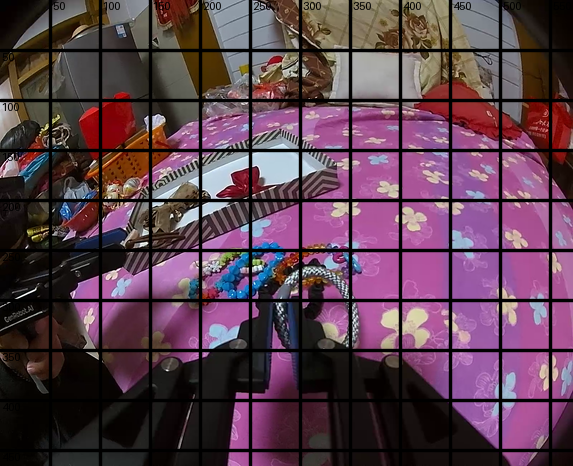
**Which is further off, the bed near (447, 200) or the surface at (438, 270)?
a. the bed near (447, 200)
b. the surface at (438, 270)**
a

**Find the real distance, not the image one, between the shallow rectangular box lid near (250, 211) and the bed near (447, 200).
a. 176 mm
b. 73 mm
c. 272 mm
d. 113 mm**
c

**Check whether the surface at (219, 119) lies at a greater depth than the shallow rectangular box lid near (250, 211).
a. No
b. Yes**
b

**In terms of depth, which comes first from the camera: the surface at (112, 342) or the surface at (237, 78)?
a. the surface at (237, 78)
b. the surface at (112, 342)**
b

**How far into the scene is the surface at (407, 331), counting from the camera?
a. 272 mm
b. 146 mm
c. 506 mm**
b

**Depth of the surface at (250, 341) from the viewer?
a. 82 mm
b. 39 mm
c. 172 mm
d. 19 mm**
a

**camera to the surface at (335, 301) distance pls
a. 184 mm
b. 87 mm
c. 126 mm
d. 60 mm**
a

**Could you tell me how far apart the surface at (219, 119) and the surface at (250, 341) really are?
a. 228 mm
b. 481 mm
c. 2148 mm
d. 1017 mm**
d

